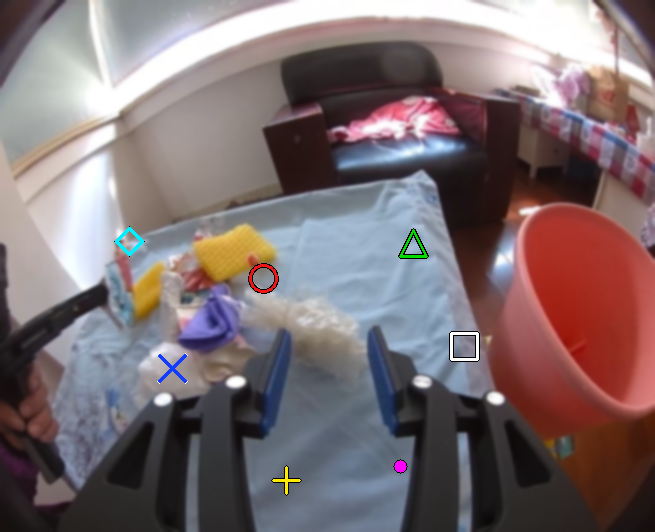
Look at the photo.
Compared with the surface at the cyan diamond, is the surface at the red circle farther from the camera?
no

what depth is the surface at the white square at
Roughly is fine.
From the lens, the surface at the white square is about 143 millimetres away.

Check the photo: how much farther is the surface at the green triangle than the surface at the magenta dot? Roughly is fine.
Seen from the camera, the surface at the green triangle lies further off than the surface at the magenta dot by about 121 millimetres.

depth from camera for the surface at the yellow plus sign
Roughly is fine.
The distance from the camera to the surface at the yellow plus sign is 113 millimetres.

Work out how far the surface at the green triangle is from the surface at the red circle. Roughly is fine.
The real-world distance between the surface at the green triangle and the surface at the red circle is approximately 153 millimetres.

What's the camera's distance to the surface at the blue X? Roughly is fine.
The surface at the blue X sits 135 millimetres from the camera.

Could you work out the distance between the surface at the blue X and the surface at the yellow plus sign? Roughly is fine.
A straight line from the surface at the blue X to the surface at the yellow plus sign would be 103 millimetres long.

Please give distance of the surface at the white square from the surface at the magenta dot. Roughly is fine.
The 3D distance between the surface at the white square and the surface at the magenta dot comes to 86 millimetres.

